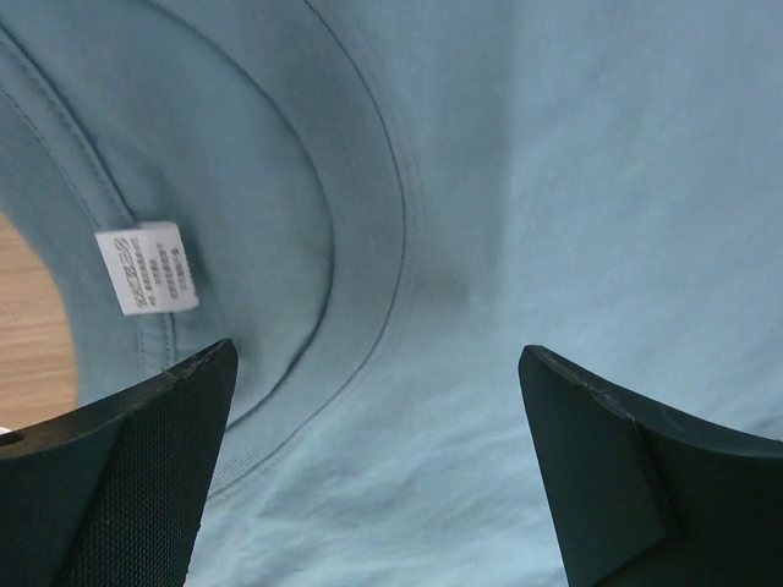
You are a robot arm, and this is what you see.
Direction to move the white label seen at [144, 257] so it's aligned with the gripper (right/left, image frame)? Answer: right
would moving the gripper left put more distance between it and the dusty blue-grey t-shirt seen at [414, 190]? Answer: yes
